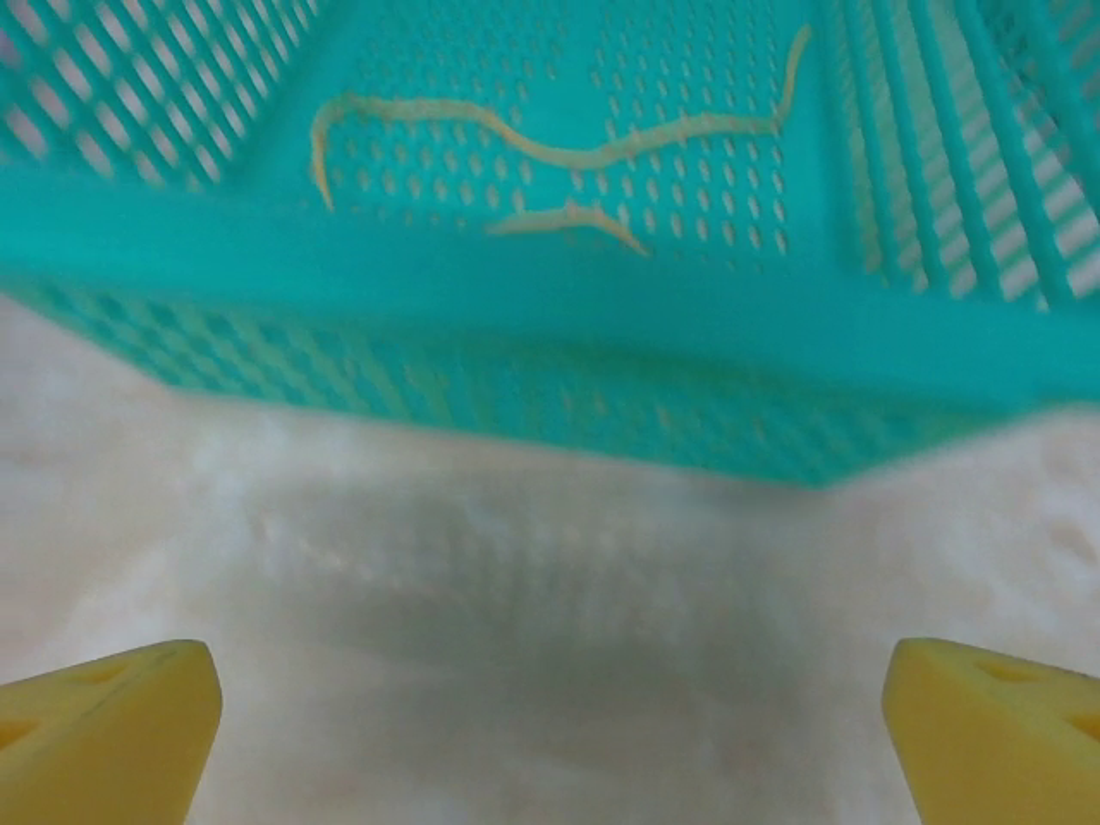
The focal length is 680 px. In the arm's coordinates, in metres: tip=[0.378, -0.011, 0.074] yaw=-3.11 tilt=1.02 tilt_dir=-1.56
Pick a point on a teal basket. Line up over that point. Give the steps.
Teal basket: at (861, 287)
Going straight down, the gripper lands at: (542, 740)
Gap right in the image ≈ 0.033 m
Gap up in the image ≈ 0.032 m
Image right, in the arm's axes = (cos(yaw), sin(yaw)) = (cos(-3.11), sin(-3.11)) = (-1.000, -0.032)
Image up, in the arm's axes = (-sin(yaw), cos(yaw)) = (0.032, -1.000)
Move = gap right * image right + gap up * image up = 0.033 * (-1.000, -0.032) + 0.032 * (0.032, -1.000) = (-0.032, -0.033) m
Target = tip + move = (0.378, -0.011) + (-0.032, -0.033) = (0.346, -0.044) m
Length of the move = sqrt((-0.032)^2 + (-0.033)^2) = 0.046 m
Lined up before the move (within 0.02 m)? 0.046 >= 0.02, so no
